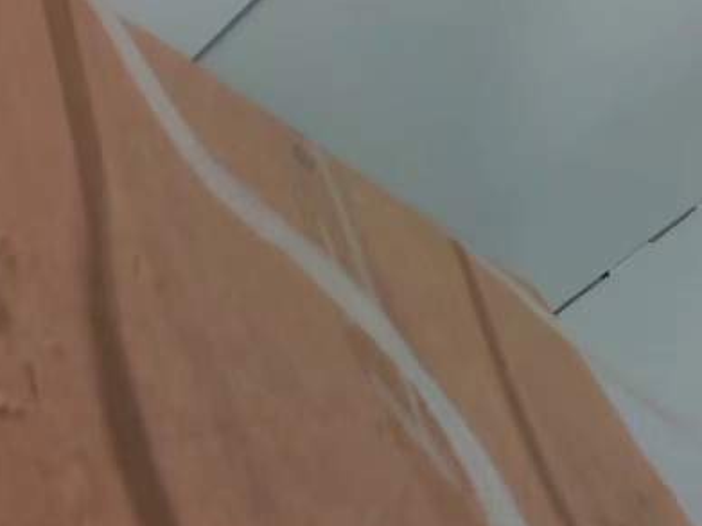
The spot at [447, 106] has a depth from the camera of 71.8 cm.
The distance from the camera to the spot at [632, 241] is 76.8 cm.
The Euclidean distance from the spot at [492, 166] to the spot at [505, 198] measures 2.6 cm.
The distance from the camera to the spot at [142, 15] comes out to 67.5 cm.
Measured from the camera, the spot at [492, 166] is 74.0 cm away.
